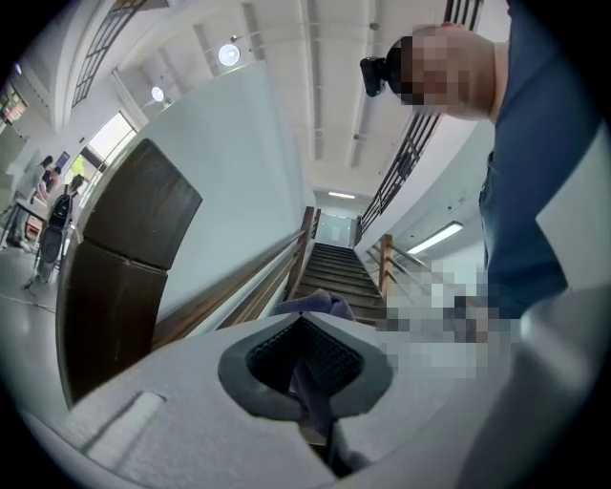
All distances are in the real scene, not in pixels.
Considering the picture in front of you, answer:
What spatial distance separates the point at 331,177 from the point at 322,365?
559.5cm

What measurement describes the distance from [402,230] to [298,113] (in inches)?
163.59

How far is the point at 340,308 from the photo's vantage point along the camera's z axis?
12.2 cm

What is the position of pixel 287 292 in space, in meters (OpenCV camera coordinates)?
(-0.235, 0.645, 1.798)

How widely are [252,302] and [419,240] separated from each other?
3.174 metres

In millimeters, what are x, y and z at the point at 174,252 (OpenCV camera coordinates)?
(-213, 16, 185)

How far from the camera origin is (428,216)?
1.758 m

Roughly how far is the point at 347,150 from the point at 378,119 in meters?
1.386

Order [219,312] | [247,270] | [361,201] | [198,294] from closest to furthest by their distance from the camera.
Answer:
[198,294] < [219,312] < [247,270] < [361,201]

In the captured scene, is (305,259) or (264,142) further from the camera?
(305,259)

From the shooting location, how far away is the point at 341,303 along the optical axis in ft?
0.410

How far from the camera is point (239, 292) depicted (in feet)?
2.147

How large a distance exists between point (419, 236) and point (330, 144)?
379.5cm

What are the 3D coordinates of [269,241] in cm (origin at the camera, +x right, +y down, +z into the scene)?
(-26.8, -1.3, 104.4)

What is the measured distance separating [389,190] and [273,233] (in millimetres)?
2662

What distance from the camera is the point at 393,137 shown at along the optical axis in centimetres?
329.0

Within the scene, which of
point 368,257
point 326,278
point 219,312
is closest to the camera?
point 219,312

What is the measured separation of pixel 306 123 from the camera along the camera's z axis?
11.814 feet

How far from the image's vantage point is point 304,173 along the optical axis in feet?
5.919

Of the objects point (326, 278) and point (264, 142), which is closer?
point (264, 142)

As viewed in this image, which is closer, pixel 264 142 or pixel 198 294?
pixel 198 294

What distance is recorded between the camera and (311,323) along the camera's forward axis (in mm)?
88

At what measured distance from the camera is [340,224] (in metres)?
5.106
